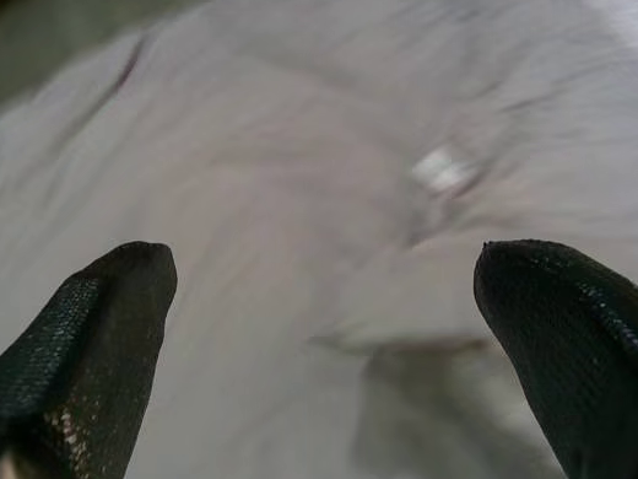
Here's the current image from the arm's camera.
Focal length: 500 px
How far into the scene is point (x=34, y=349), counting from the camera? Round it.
0.06 meters
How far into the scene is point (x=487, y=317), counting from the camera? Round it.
0.10 meters
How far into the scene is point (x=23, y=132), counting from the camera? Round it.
0.84 meters
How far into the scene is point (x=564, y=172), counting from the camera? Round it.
0.34 meters
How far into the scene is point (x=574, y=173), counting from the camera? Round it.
0.34 meters
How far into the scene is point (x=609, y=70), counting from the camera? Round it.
0.41 meters
